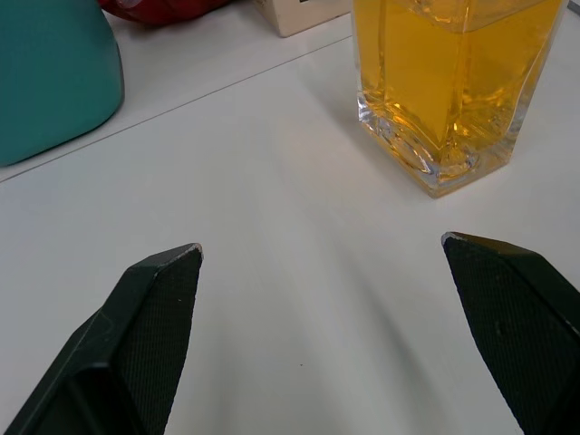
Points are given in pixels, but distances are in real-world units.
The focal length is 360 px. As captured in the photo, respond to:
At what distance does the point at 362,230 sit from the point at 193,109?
203 millimetres

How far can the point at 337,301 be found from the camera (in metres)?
0.174

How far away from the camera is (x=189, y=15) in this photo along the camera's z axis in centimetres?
40.3

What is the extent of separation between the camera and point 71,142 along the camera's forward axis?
0.323 metres

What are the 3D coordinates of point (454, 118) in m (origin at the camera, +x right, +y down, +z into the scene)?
(0.079, -0.046, 0.166)

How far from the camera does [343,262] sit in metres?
0.187

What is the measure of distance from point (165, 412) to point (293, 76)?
0.292 metres

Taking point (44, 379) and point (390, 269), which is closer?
point (44, 379)

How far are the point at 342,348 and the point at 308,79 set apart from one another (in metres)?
0.227

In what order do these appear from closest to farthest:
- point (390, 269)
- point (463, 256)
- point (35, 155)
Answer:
1. point (463, 256)
2. point (390, 269)
3. point (35, 155)

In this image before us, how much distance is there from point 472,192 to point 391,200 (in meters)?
0.043

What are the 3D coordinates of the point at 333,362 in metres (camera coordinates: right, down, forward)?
(0.020, 0.064, 0.156)

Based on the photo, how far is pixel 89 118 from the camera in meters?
0.306

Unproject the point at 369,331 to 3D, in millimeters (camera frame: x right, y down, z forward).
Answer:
(37, 52, 161)

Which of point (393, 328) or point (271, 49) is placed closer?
point (393, 328)

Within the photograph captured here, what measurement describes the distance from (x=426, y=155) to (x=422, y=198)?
2.4 centimetres

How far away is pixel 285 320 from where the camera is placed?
17.3 cm

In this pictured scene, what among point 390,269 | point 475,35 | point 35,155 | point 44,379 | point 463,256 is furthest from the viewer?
point 35,155

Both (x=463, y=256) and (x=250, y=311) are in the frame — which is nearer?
(x=463, y=256)

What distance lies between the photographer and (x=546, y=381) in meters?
0.063

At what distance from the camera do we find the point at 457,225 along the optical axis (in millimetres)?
185

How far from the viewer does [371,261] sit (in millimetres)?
183

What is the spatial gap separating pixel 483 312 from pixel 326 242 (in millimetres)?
118
